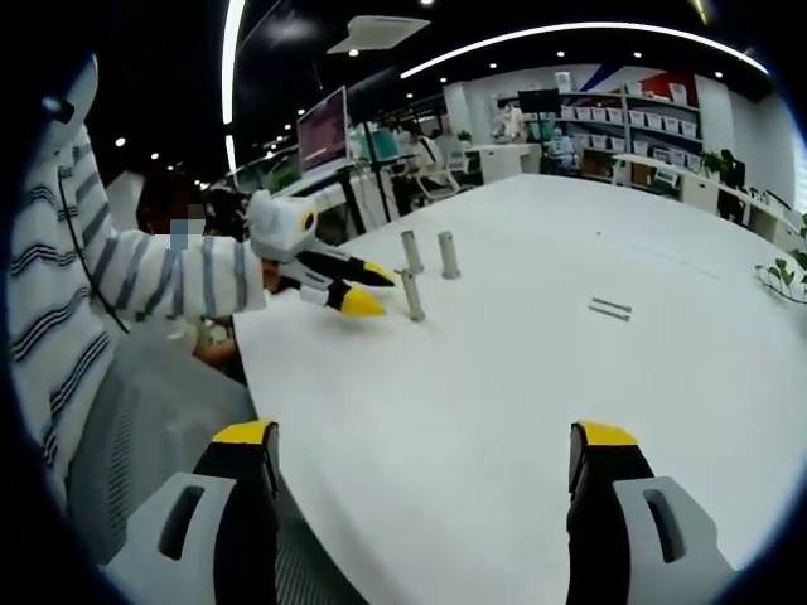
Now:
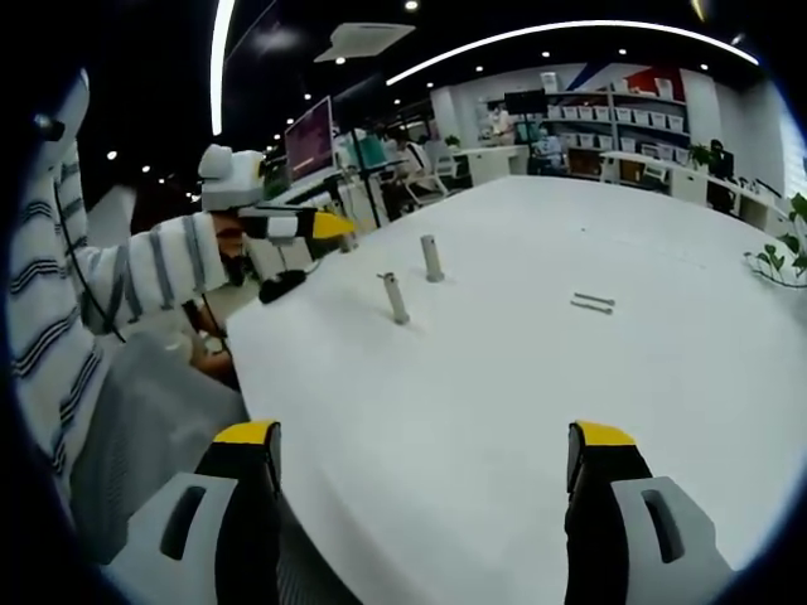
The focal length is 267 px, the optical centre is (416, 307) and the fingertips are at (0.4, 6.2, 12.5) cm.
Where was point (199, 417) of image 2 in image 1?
[204, 411]
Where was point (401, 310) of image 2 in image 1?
[417, 308]
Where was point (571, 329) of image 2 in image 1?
[588, 335]
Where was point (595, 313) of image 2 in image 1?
[612, 319]
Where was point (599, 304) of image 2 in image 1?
[616, 310]
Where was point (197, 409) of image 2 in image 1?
[202, 402]
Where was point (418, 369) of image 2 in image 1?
[433, 370]
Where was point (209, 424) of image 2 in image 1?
[215, 417]
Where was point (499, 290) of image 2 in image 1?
[516, 291]
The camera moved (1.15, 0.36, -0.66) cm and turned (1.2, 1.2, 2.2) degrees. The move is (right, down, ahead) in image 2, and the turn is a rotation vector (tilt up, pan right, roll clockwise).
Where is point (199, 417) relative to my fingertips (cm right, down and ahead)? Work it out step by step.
Match in image 1: (204, 411)
Lens distortion: too large to triangulate
Depth ≈ 18.8 cm
Right of the camera ≈ -22.1 cm
Down from the camera ≈ 11.3 cm
From the fingertips = (right, down, depth) - fingertips = (-22.1, 11.3, 18.8) - (0.4, 6.2, 12.5) = (-22.5, 5.1, 6.3) cm
Between the fingers? no
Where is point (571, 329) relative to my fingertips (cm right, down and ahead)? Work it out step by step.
Match in image 1: (588, 335)
Lens distortion: too large to triangulate
Depth ≈ 23.9 cm
Right of the camera ≈ 15.9 cm
Down from the camera ≈ 2.3 cm
From the fingertips = (right, down, depth) - fingertips = (15.9, 2.3, 23.9) - (0.4, 6.2, 12.5) = (15.5, -3.9, 11.4) cm
Between the fingers? no
